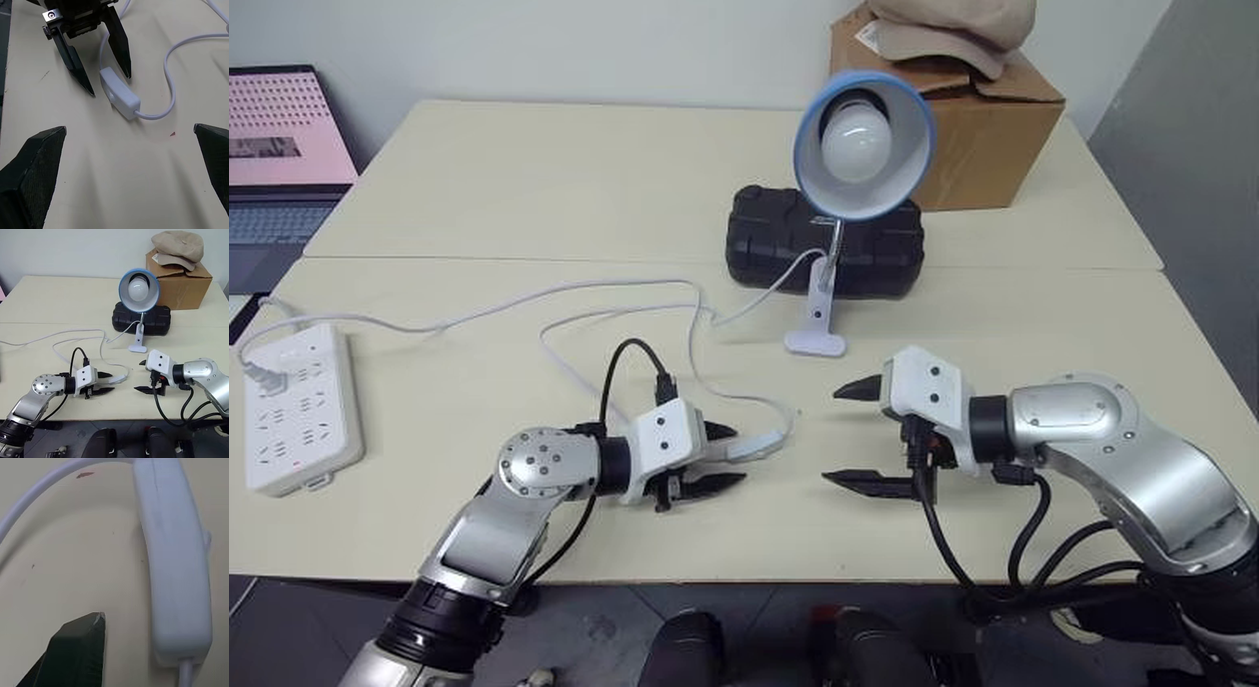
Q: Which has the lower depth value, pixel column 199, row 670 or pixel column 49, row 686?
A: Pixel column 49, row 686 is nearer the lens.
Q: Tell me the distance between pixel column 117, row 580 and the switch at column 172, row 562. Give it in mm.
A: Somewhere around 36 mm.
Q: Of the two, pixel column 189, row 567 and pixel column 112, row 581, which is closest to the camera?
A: Looks like pixel column 189, row 567.
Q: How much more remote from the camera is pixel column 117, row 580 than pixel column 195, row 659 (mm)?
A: 36 mm behind.
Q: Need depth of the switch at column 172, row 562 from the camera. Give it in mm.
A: 88 mm or so.
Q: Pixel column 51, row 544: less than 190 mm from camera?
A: Yes
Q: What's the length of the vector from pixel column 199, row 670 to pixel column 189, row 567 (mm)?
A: It's about 31 mm.
